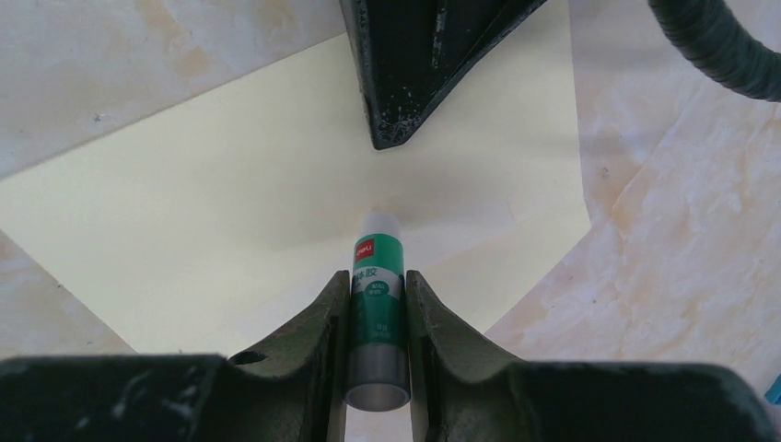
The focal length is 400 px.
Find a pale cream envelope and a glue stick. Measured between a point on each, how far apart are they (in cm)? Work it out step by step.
Pale cream envelope: at (182, 220), depth: about 15.3 cm
Glue stick: at (378, 368), depth: about 11.0 cm
Difference across the image: about 8.7 cm
Depth difference = 15.3 - 11.0 = 4.3 cm
Distance = sqrt(difference across the image^2 + depth difference^2) = sqrt(8.7^2 + 4.3^2) = 9.7 cm
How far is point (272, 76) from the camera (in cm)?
13.7
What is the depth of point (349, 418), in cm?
23.6
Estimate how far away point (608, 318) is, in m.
0.254
